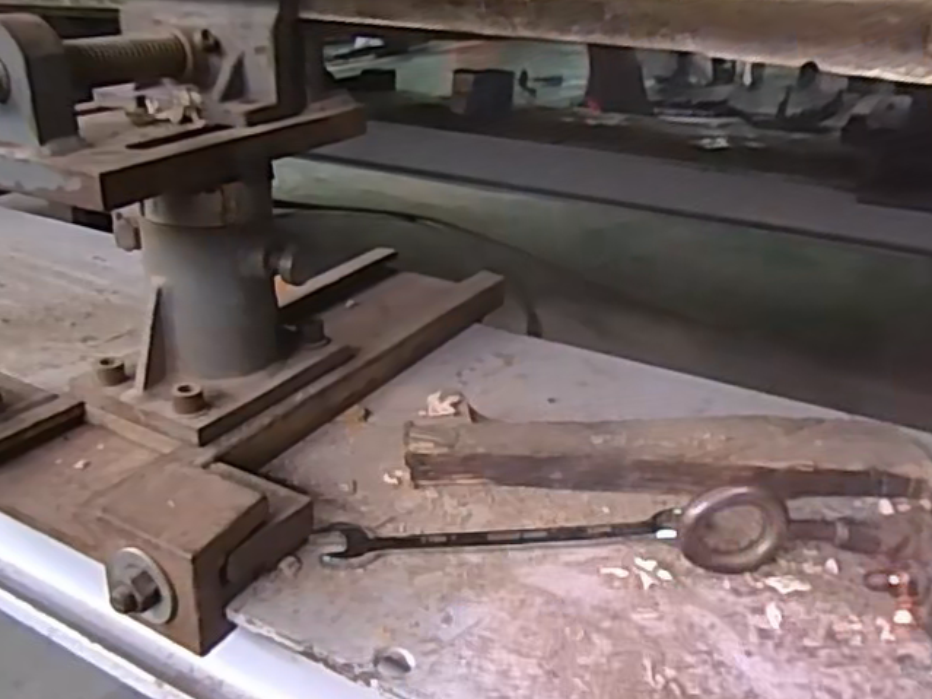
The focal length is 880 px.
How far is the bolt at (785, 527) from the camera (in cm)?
56.0
